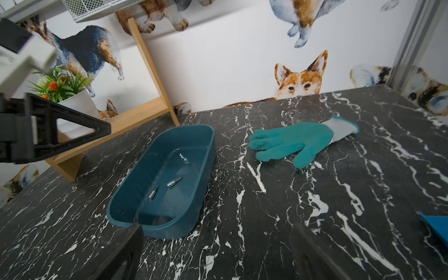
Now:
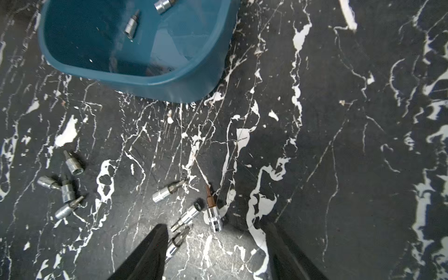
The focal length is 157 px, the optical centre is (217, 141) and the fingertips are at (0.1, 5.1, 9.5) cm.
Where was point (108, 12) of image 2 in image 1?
[141, 187]
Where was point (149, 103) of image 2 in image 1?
[153, 241]
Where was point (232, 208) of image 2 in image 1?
out of view
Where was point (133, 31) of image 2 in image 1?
[152, 196]
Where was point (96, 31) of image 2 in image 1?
[132, 198]
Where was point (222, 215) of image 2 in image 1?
out of view
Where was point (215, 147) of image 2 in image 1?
[191, 272]
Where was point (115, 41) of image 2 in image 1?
[141, 202]
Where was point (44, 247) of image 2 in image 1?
out of view
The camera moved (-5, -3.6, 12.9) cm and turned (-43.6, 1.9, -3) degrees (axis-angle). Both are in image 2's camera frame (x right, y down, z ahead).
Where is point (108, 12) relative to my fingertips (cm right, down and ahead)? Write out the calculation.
In image 1: (141, 187)
Lens distortion: small, but non-square pixels can throw off triangulation
Estimated depth ≈ 18.2 cm
Right of the camera ≈ -12.6 cm
Down from the camera ≈ -14.0 cm
From the fingertips = (right, down, depth) - fingertips = (-12.6, -14.0, 18.2) - (0.1, 5.1, 9.5) = (-12.7, -19.1, 8.7) cm
Between the fingers? no
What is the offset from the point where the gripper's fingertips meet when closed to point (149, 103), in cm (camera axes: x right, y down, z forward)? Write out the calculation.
In image 1: (153, 241)
Lens distortion: small
Corrected for the turn = (153, 241) rotated by (43.6, -1.9, 3) degrees = (154, 107)
Disparity in x = 154 - 149 = 5 px, too small to triangulate
Estimated depth ≈ 18.1 cm
Right of the camera ≈ -7.8 cm
Down from the camera ≈ -4.1 cm
From the fingertips = (right, down, depth) - fingertips = (-7.8, -4.1, 18.1) - (0.1, 5.1, 9.5) = (-7.9, -9.2, 8.6) cm
Between the fingers? no
